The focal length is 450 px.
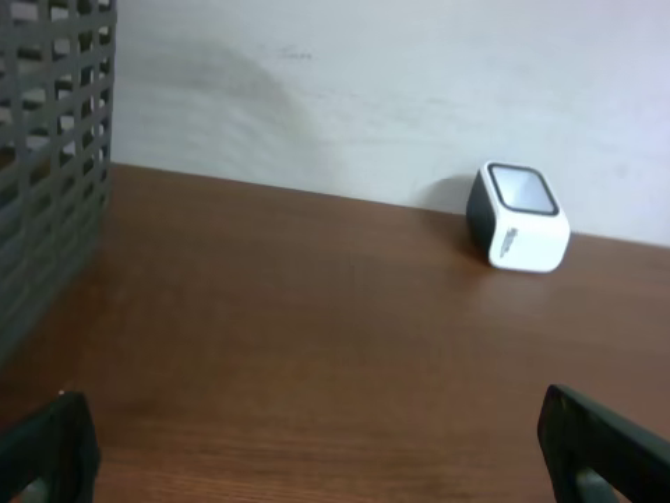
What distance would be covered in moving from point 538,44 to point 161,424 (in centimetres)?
56.7

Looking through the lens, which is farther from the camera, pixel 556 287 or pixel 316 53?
pixel 316 53

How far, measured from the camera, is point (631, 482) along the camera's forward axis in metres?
0.068

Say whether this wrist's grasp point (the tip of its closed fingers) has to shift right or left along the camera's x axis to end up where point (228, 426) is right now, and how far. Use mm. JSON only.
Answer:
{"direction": "left", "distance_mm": 64}

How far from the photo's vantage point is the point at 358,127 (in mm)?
592

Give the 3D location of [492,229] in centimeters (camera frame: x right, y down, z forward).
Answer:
(17.7, -2.4, 51.9)

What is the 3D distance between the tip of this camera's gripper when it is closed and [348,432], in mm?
221

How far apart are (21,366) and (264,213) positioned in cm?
31.2

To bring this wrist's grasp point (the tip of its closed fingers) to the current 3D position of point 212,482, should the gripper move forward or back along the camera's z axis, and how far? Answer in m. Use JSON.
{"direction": "forward", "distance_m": 0.157}

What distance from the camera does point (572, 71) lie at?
22.09 inches

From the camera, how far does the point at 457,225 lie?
0.614 meters

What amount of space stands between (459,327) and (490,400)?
8.4cm

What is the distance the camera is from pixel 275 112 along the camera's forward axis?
58.3 centimetres

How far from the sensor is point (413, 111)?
22.93 inches

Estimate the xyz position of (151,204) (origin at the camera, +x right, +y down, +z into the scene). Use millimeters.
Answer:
(-214, -54, 520)

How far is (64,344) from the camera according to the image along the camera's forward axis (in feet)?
1.040

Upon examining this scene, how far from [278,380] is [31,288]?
0.180 m

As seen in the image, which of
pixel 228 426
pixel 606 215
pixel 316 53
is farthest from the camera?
pixel 606 215

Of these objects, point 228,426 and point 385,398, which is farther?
point 385,398

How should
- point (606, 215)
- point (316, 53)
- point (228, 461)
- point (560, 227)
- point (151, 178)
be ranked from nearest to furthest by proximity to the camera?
point (228, 461) → point (560, 227) → point (316, 53) → point (151, 178) → point (606, 215)

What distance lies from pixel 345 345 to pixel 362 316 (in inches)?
1.77

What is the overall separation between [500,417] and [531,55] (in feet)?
1.426

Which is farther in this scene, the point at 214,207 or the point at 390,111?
the point at 390,111

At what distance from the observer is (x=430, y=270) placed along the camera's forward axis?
502mm

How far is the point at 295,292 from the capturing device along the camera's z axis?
42.2cm

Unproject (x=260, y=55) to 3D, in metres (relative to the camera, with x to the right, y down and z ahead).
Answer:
(-0.092, -0.240, 0.550)

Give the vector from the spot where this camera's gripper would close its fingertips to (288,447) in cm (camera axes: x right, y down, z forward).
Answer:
(-2.5, 8.8, 18.6)
